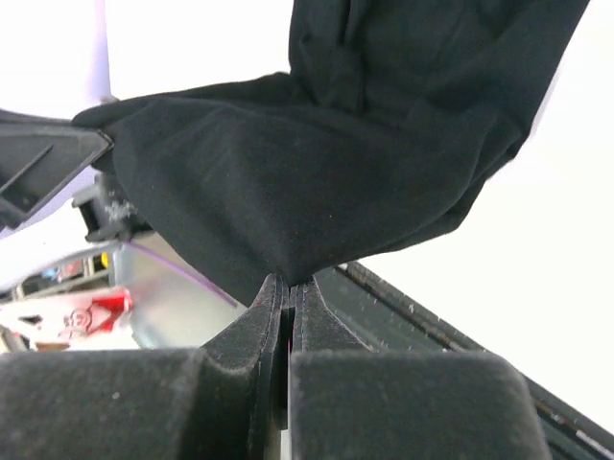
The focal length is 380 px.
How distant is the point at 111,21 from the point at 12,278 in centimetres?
41.2

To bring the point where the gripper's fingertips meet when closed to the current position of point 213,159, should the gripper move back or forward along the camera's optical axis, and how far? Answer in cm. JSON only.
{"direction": "forward", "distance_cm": 7.3}

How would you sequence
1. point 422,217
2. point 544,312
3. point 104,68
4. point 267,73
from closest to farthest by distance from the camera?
point 422,217
point 544,312
point 267,73
point 104,68

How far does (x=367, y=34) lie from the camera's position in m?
0.301

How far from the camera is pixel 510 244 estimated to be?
28.2cm

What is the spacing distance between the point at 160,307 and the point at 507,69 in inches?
28.62

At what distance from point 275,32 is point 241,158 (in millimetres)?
222

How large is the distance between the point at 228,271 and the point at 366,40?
230 mm

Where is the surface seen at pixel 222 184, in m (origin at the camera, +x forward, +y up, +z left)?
(0.207, 0.026, 0.048)

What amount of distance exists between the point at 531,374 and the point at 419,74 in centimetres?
25.3

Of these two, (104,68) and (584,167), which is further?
(104,68)

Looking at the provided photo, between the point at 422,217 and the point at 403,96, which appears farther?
the point at 403,96

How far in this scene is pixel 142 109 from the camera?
0.260 m

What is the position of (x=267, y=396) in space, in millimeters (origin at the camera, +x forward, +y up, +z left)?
(63, -28, 7)

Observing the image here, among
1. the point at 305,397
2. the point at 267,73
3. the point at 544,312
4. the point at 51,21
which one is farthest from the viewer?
the point at 51,21

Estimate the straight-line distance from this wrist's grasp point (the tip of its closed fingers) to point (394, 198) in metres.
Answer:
0.100

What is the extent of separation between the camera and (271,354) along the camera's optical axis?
7.4 cm

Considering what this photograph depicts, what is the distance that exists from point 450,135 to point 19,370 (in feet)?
0.870

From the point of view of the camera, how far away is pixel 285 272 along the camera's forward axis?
13.9 cm

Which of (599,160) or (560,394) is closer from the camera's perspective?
(599,160)

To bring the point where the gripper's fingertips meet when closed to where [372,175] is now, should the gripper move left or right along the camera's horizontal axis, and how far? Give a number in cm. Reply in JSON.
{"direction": "right", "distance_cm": 4.6}

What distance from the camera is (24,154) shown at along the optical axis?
25.3 centimetres

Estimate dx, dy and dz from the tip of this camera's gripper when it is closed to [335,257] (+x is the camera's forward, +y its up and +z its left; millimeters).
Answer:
(17, 9, -17)

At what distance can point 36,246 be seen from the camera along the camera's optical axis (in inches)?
18.64

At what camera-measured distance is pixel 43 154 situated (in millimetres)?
255

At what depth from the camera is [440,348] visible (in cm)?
34.9

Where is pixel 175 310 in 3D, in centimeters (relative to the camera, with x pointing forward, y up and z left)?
(72.1, -15.0, 25.8)
